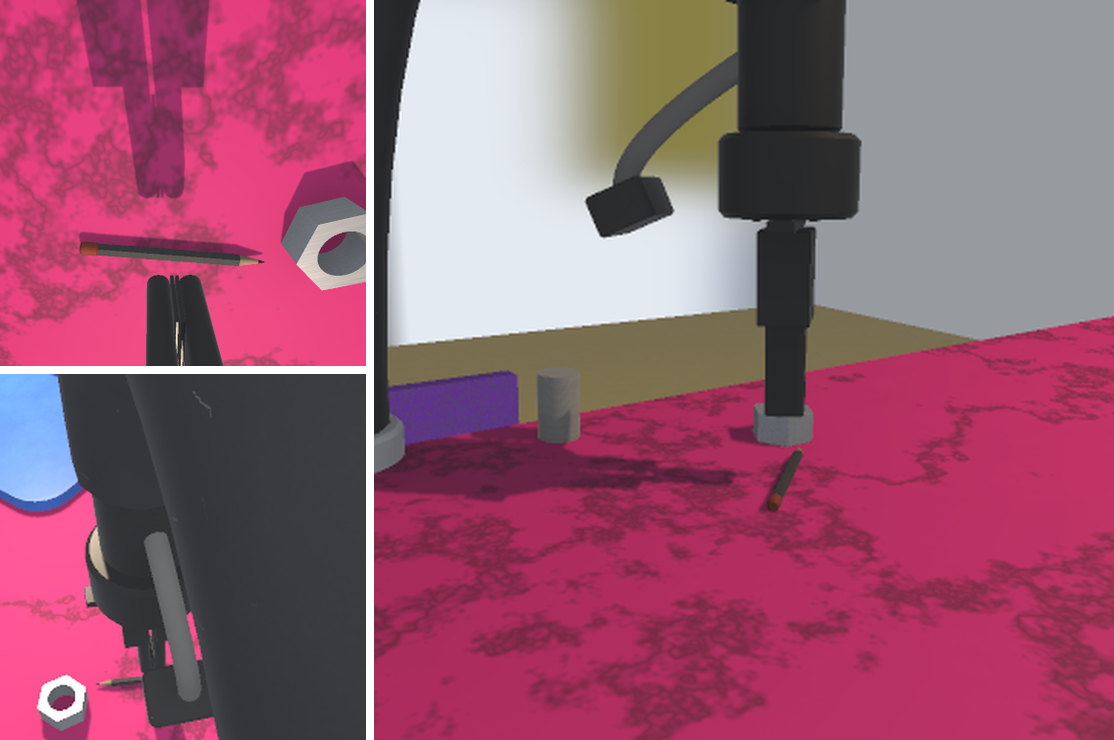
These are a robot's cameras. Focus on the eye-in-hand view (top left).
The gap from the gripper tips to the nut is around 9.8 centimetres.
The gap from the gripper tips to the pencil is around 3.7 centimetres.
